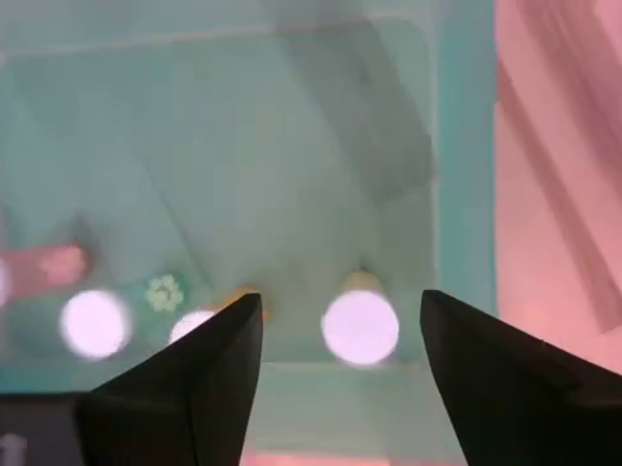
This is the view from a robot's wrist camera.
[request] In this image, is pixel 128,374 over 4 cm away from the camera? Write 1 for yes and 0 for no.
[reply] 1
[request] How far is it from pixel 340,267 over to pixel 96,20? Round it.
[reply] Roughly 18 cm.
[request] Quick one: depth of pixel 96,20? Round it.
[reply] Roughly 22 cm.
